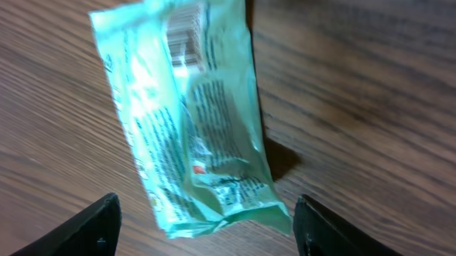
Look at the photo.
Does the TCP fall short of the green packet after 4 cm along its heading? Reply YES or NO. NO
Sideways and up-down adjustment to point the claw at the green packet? That's 1.3 cm left and 5.8 cm up.
